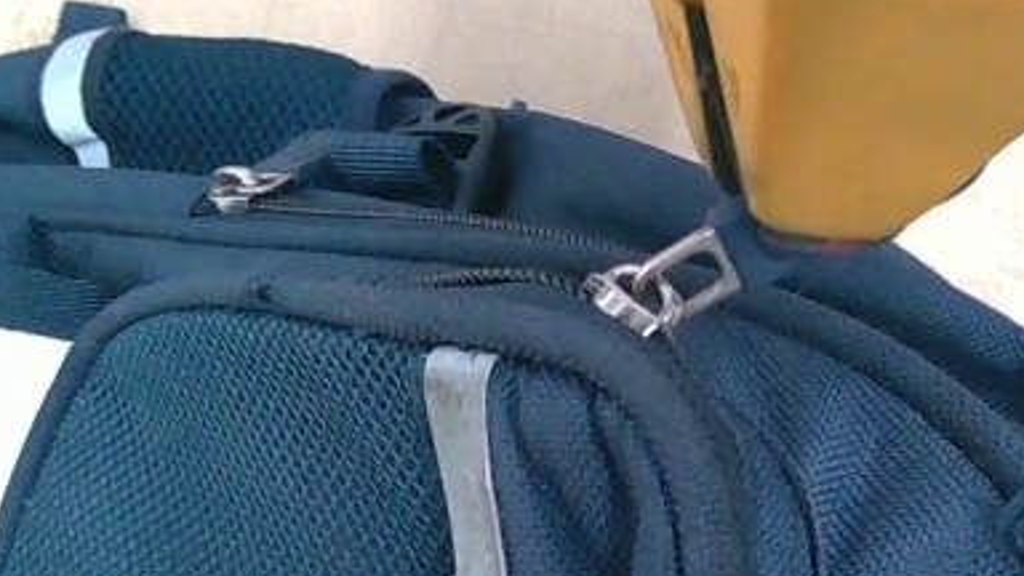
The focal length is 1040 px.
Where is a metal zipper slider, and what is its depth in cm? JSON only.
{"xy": [633, 294], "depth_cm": 10.7}
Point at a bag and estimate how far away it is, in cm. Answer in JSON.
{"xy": [385, 548], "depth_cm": 12.3}
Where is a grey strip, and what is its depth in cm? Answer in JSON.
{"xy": [454, 374], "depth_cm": 11.2}
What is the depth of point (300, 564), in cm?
12.9
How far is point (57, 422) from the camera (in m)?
0.15
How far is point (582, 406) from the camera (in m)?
0.10
